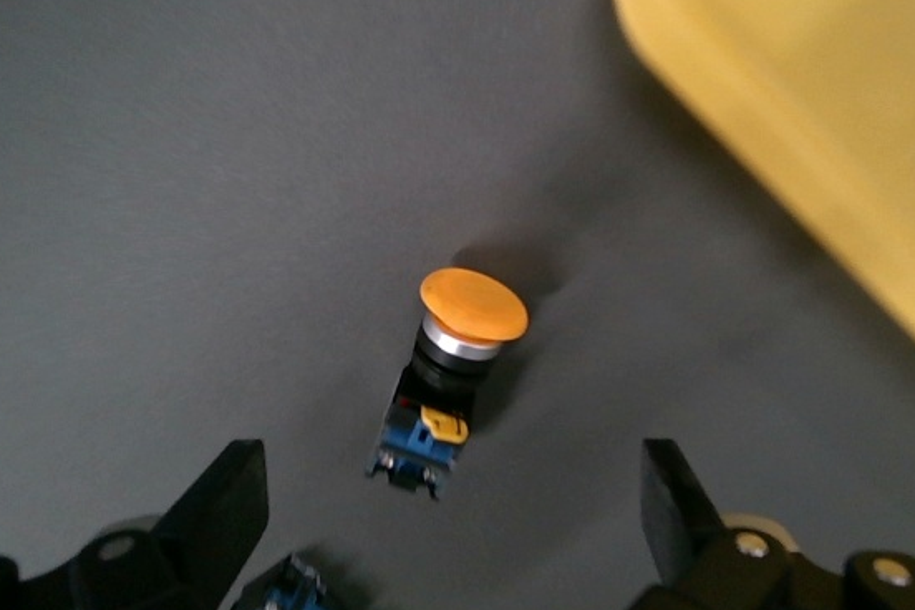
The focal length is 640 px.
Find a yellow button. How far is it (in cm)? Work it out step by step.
Position in the image: (476, 309)
Endpoints: (422, 287), (526, 326)
Size in the image = sqrt((526 - 422)**2 + (326 - 287)**2) = 111 px
True size ~ 3.7 cm
Depth = focal length * true size / size in the image = 640 * 3.7 / 111 = 21.3 cm
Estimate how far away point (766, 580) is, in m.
0.10
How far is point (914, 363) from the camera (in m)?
0.24
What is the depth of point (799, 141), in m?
0.18
